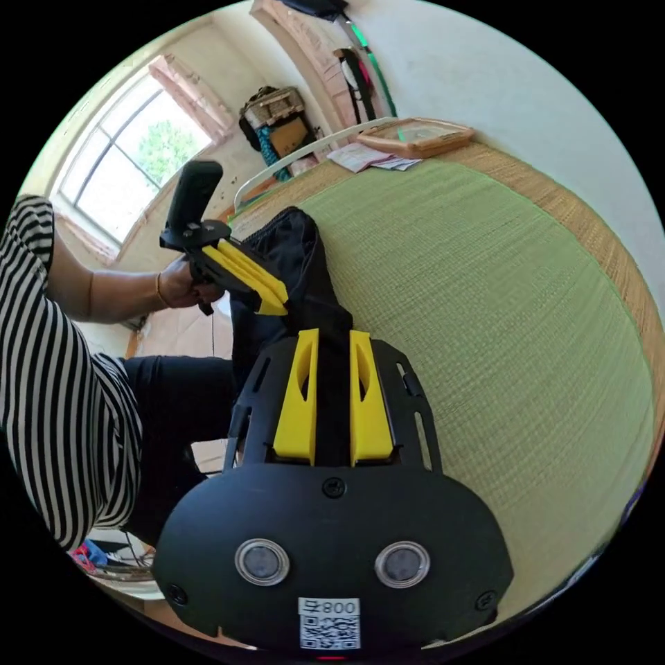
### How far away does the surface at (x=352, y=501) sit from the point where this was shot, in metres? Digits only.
0.042

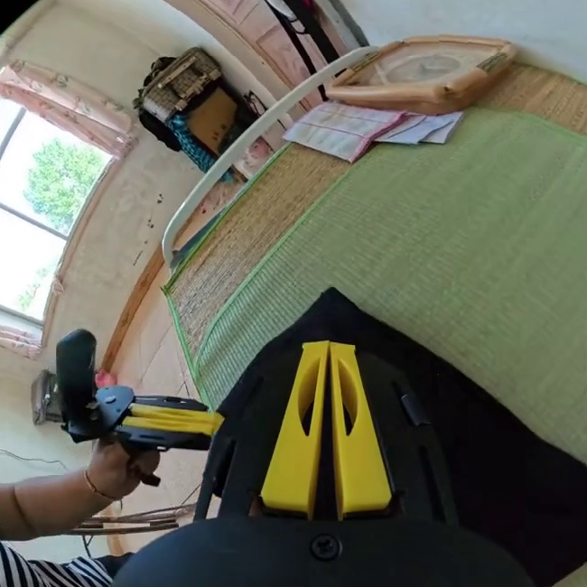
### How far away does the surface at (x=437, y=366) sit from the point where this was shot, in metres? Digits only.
0.231

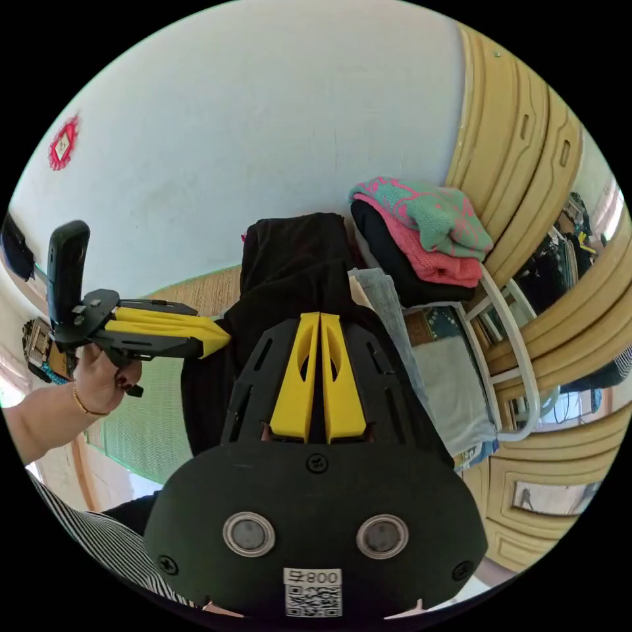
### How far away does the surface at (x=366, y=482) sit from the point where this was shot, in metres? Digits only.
0.040

